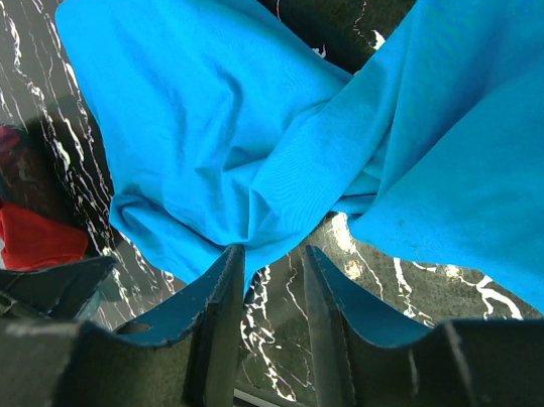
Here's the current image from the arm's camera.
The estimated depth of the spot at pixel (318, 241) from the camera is 0.278 m.
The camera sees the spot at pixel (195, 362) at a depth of 0.064 m.
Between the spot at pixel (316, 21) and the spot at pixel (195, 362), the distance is 0.202 m.
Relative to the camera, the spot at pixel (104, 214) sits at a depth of 0.494 m.
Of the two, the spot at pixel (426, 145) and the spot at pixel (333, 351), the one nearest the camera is the spot at pixel (333, 351).
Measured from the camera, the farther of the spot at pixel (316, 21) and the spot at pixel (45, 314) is the spot at pixel (45, 314).
